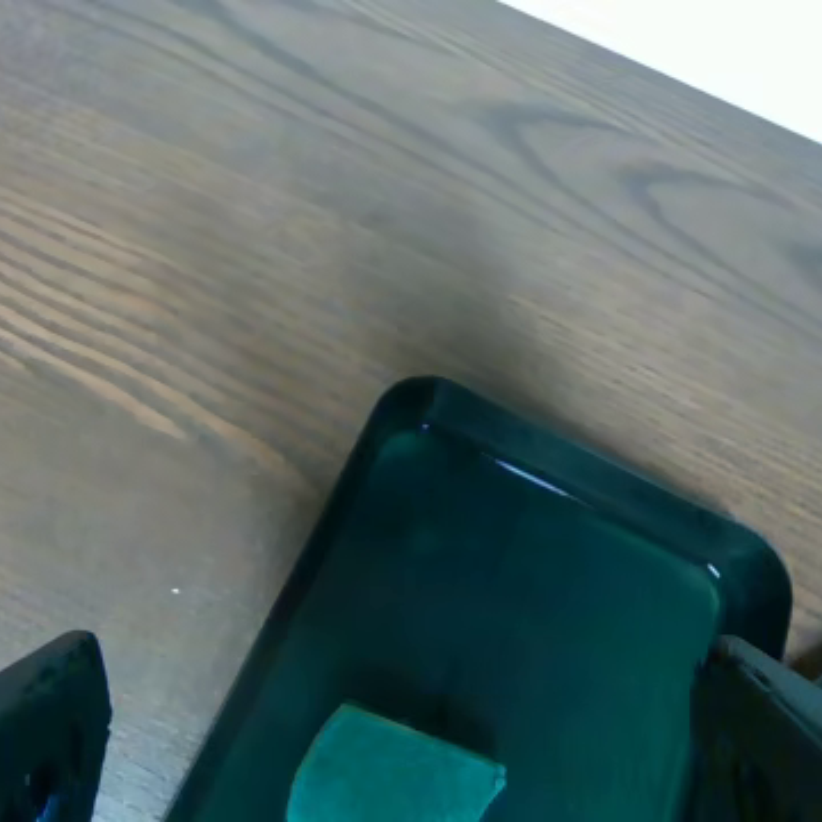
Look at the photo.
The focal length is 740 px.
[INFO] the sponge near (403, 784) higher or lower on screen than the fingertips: lower
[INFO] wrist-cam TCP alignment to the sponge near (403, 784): 0 inches to the right and 6 inches down
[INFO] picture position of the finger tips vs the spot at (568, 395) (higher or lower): lower
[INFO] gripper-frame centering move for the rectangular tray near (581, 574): 3 inches to the right and 5 inches down
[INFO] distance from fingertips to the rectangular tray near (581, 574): 10 inches
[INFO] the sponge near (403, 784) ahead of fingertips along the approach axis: 4 inches
